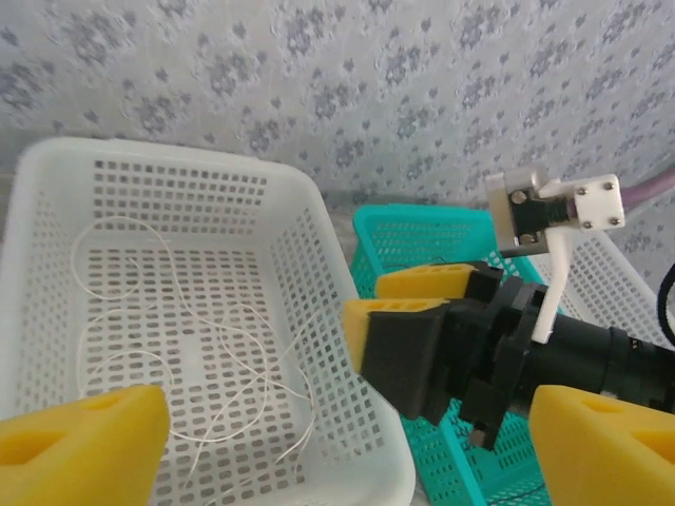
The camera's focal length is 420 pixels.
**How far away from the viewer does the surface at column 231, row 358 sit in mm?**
404 mm.

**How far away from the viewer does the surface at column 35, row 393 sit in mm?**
260 mm.

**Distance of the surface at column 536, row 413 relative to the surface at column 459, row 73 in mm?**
463 mm.

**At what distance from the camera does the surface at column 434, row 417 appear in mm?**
202 mm.

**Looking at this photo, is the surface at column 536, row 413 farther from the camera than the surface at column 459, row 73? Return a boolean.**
False

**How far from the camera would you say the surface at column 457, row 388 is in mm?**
191 mm.

